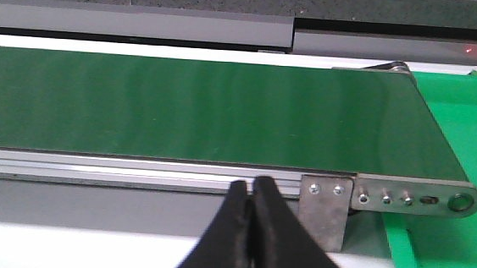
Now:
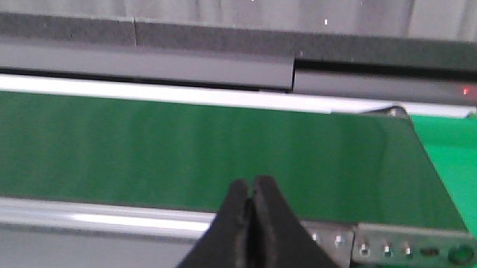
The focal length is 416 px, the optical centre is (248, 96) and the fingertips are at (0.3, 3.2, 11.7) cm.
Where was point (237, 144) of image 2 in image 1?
[236, 99]
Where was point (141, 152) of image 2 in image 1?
[140, 107]
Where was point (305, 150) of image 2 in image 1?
[305, 105]
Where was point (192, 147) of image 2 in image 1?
[191, 102]
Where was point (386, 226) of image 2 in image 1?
[386, 175]
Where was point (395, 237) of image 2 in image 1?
[394, 187]
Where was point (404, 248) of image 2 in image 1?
[403, 197]
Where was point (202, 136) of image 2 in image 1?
[200, 92]
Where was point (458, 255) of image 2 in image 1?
[458, 203]
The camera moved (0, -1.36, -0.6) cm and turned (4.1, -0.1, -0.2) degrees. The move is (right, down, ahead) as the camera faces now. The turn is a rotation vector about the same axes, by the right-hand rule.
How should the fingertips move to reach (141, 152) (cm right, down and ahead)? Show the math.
In image 1: (140, 107)
Lens distortion: small, but the shift is too small to rely on once the turn is undone
Estimated depth ≈ 33.2 cm
Right of the camera = (x - centre x) * depth / focal length = (141 - 248) * 33.2 / 416 = -8.5 cm
Down from the camera = (y - centre y) * depth / focal length = (152 - 96) * 33.2 / 416 = 4.5 cm
From the fingertips = (right, down, depth) - fingertips = (-8.5, 4.5, 33.2) - (0.3, 3.2, 11.7) = (-8.8, 1.3, 21.5) cm
Would the fingertips close on that exact spot? no
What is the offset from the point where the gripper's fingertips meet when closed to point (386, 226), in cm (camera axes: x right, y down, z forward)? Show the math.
In image 1: (386, 175)
Lens distortion: small
Without the rotation = (386, 175) rotated by (-4.1, 0.1, 0.2) degrees = (389, 207)
Disparity in y = 207 - 226 = -19 px
Pixels from centre = 207 - 96 = 111 px
Depth = (focal length * move down - pixels from centre * move ahead) / disparity = (416 * (-1.36) - 111 * (-0.6)) / (-19) = (-565.76 - (-66.6)) / (-19) = -499.16 / (-19) = 26.3 cm
Right of the camera ≈ 8.6 cm
Down from the camera ≈ 8.1 cm
From the fingertips = (right, down, depth) - fingertips = (8.6, 8.1, 26.3) - (0.3, 3.2, 11.7) = (8.3, 4.9, 14.6) cm
Would the fingertips close on that exact spot? no
